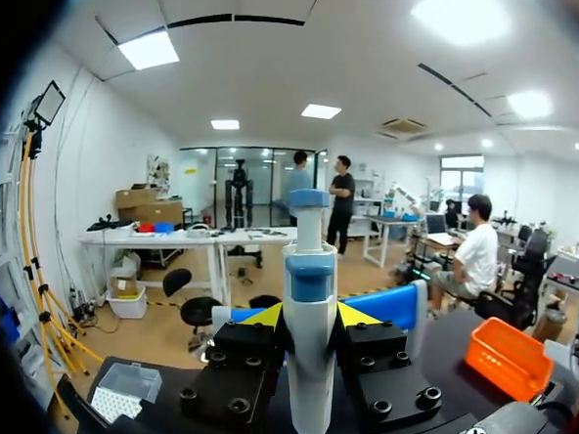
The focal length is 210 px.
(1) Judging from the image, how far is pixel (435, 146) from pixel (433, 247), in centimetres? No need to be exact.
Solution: 396 cm
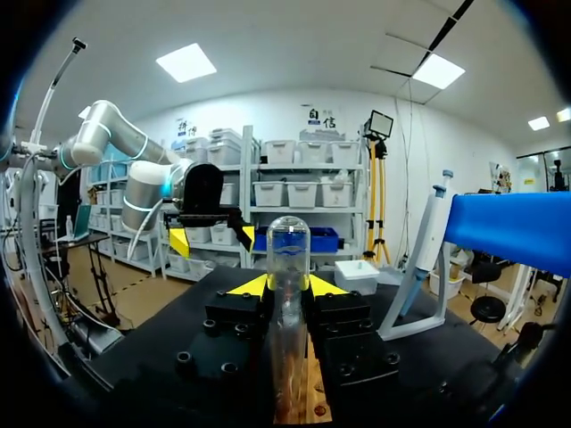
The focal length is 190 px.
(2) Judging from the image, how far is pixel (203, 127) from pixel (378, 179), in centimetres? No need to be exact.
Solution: 251 cm
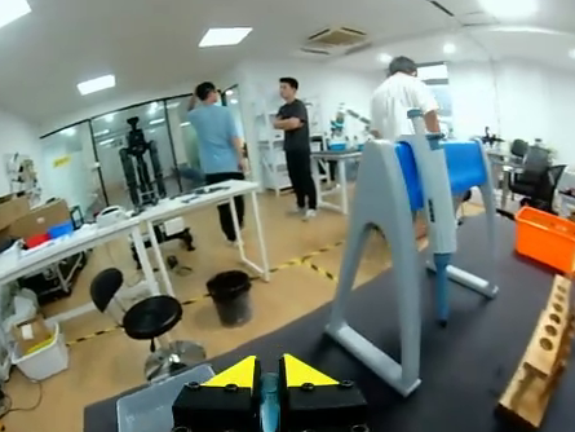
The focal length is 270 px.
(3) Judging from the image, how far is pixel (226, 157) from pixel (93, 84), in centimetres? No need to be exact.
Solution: 295 cm
